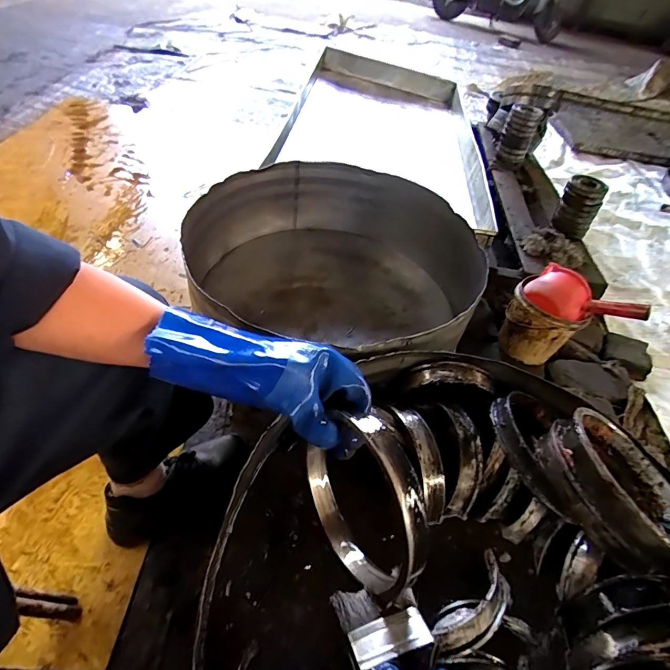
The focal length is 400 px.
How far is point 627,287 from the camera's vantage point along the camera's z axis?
1358mm

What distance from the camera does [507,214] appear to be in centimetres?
142.3

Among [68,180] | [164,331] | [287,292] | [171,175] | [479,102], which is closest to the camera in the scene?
[164,331]

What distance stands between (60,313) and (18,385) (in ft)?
0.321

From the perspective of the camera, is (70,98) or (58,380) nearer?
(58,380)

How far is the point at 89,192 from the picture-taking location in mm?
1484

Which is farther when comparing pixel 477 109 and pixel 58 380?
pixel 477 109

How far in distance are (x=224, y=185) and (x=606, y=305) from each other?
878 millimetres

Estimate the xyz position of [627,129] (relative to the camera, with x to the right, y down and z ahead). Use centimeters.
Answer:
(161.5, -113.3, 221.1)

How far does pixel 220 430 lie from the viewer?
0.894 meters

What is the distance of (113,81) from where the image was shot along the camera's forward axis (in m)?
2.029

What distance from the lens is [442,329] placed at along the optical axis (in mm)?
629

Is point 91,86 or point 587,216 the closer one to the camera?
point 587,216

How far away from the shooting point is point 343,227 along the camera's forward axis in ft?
3.579

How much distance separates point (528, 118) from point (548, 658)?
1689 millimetres

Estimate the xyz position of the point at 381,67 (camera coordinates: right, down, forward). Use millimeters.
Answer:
(235, -1367, 2049)

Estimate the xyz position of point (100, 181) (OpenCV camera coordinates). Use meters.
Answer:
(-0.893, -0.584, 1.527)

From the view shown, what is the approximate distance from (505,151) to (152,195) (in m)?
1.382

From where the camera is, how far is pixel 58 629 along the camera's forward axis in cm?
62.3

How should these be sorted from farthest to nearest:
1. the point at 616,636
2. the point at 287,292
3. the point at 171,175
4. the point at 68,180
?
the point at 171,175 → the point at 68,180 → the point at 287,292 → the point at 616,636

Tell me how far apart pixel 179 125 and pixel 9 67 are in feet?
3.051

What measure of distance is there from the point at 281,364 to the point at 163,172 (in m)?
1.680

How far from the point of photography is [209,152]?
1.947 metres
